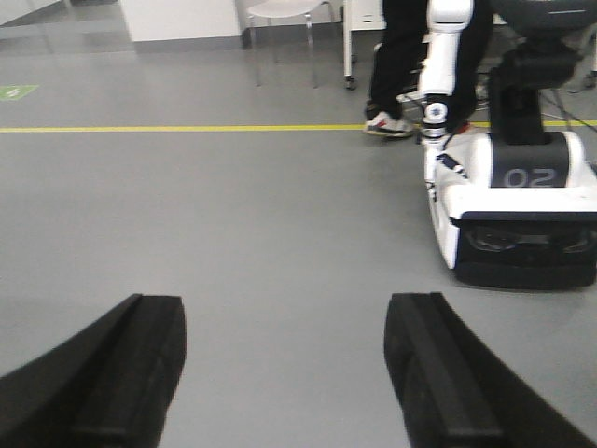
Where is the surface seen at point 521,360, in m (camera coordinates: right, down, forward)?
(0.620, 0.412, 1.219)

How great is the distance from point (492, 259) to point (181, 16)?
3262 mm

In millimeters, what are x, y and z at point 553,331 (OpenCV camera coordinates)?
(737, 352, 1277)

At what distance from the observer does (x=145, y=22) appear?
3.85m

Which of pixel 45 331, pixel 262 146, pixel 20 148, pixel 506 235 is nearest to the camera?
pixel 506 235

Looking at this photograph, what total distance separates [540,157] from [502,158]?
0.326ft

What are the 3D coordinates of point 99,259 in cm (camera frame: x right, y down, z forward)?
(-71.4, 21.5, 177.6)

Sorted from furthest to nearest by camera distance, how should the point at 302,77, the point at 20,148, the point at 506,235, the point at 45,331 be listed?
the point at 302,77, the point at 20,148, the point at 45,331, the point at 506,235

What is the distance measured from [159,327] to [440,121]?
1.29 m

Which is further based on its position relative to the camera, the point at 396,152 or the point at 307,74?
the point at 307,74

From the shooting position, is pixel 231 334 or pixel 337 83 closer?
pixel 231 334

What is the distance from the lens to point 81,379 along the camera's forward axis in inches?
3.68

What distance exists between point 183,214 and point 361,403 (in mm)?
1111

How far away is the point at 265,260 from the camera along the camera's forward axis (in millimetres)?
1659

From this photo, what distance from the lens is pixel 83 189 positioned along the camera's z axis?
223.2 cm

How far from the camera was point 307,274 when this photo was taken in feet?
5.17

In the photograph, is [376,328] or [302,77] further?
[302,77]

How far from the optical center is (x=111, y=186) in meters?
2.24

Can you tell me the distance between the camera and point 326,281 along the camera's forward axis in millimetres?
1540

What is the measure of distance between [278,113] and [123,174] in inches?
37.17

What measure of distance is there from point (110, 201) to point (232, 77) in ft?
5.13

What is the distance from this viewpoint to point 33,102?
132.27 inches

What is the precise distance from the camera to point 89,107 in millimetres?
3153
